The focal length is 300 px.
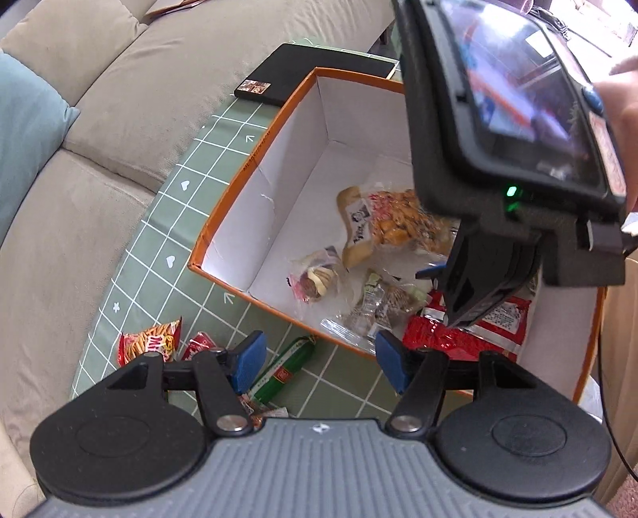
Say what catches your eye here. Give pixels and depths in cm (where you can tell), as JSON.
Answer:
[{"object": "orange crisp bag", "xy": [150, 343], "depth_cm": 26.5}, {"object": "green sausage stick", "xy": [283, 373], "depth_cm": 25.3}, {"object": "beige sofa", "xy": [100, 132], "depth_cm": 43.7}, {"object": "small clear-wrapped pastry", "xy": [315, 277]}]

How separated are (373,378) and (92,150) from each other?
2.074ft

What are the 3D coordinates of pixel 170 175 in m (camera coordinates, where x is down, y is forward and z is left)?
(-0.129, 0.369, 0.209)

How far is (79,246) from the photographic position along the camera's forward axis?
37.2cm

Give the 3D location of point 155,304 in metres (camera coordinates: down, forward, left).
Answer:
(0.044, 0.316, 0.195)

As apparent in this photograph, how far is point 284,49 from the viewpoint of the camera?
0.397 metres

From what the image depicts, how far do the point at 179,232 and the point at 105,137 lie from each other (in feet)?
1.103

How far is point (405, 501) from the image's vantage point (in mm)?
38

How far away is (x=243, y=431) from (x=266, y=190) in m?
0.220

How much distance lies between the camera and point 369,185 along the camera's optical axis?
0.311 meters

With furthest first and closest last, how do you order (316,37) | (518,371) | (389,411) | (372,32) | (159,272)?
1. (372,32)
2. (316,37)
3. (159,272)
4. (389,411)
5. (518,371)

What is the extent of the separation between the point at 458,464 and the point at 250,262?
0.817 ft

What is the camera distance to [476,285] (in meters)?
0.132

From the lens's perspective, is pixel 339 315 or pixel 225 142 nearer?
pixel 339 315

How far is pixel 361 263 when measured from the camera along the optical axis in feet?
0.918

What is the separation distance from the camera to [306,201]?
0.315 meters

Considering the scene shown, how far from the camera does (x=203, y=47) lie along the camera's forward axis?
0.456 metres

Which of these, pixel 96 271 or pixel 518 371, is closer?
pixel 518 371
